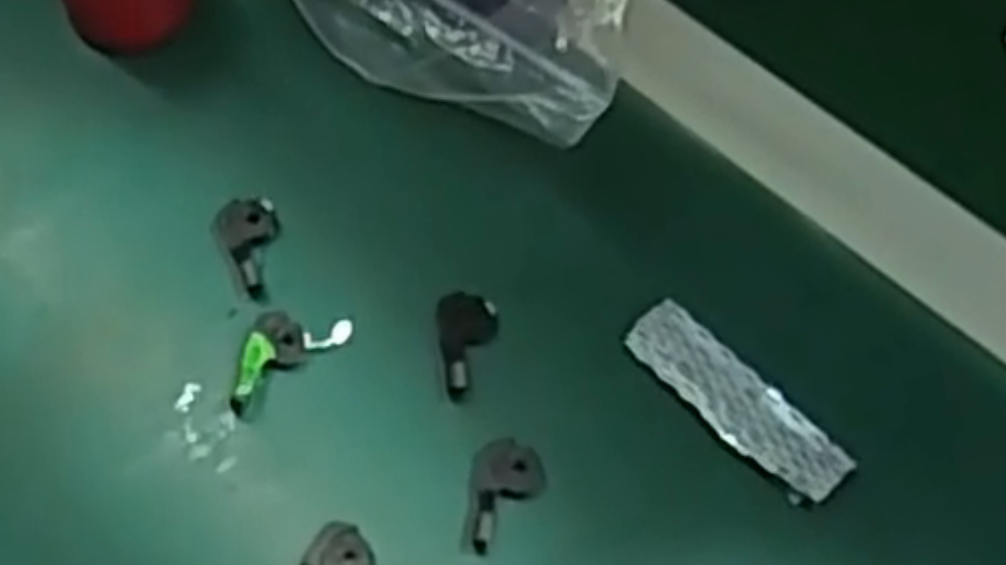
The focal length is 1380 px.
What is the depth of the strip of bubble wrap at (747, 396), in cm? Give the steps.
Endpoints: (639, 316), (833, 491)
Physical size ~ 10.9 cm
Size in pixels = sqrt((833 - 639)**2 + (491 - 316)**2) = 261 px
Distance = focal length * physical size / size in pixels = 1380 * 10.9 / 261 = 57.6 cm
